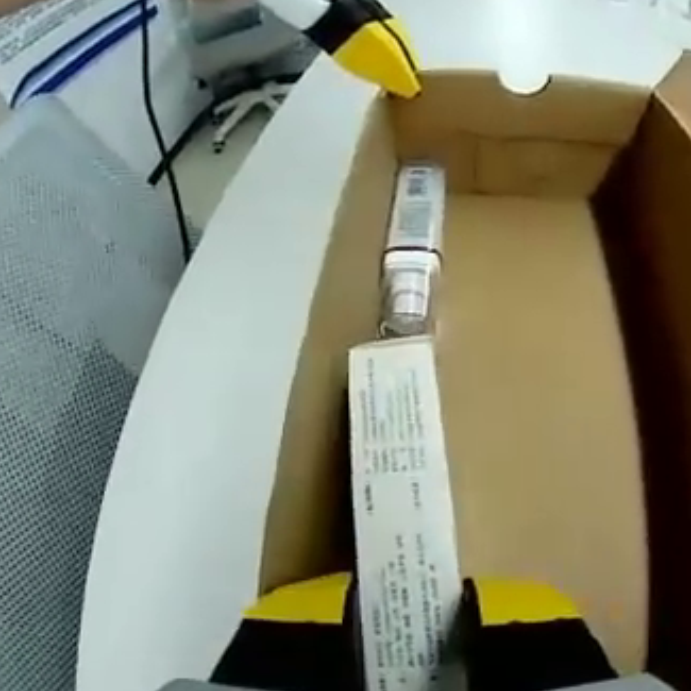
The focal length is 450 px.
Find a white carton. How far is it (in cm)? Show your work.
Position in the image: (398, 458)
Edges: (356, 539), (454, 533)
Apparent size = √((454 − 356)² + (539 − 533)²) = 98 px
Physical size ≈ 2.5 cm
Distance from the camera = focal length × physical size ÷ apparent size = 450 × 2.5 ÷ 98 = 11.5 cm
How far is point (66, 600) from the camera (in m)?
0.18
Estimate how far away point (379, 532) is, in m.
0.11
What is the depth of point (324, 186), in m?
0.29
